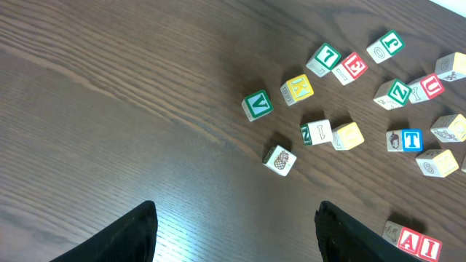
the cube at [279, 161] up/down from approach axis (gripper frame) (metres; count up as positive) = -0.096
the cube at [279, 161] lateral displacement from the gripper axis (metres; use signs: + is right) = 0.057
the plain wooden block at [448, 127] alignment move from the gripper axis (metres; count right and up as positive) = 0.304, -0.070
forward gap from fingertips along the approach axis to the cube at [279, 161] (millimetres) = 186
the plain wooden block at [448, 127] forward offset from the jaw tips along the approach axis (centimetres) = 23.1
